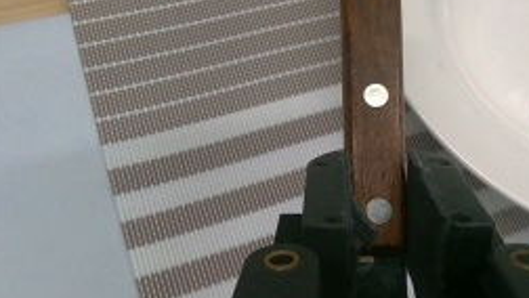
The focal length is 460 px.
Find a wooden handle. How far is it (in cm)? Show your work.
Pixel: (385, 137)
Endpoints: (343, 93), (399, 91)
Size in the image = sqrt((399 - 343)**2 + (93 - 91)**2) = 56 px
Physical size ~ 1.3 cm
Depth = focal length * physical size / size in the image = 460 * 1.3 / 56 = 10.7 cm
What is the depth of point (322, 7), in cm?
22.7
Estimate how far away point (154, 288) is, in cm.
17.1
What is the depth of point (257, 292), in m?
0.063
